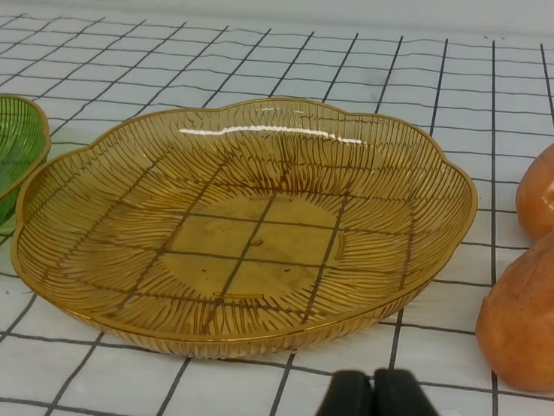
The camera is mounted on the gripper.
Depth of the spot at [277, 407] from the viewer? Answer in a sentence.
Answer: Along the camera's viewing axis, the spot at [277, 407] is 30.7 cm out.
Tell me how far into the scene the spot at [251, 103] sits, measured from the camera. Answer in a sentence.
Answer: The z-distance from the camera to the spot at [251, 103] is 49.7 cm.
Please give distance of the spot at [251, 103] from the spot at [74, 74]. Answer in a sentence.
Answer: A straight line from the spot at [251, 103] to the spot at [74, 74] would be 26.1 cm long.
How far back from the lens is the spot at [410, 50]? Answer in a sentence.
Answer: The distance between the lens and the spot at [410, 50] is 71.0 cm.
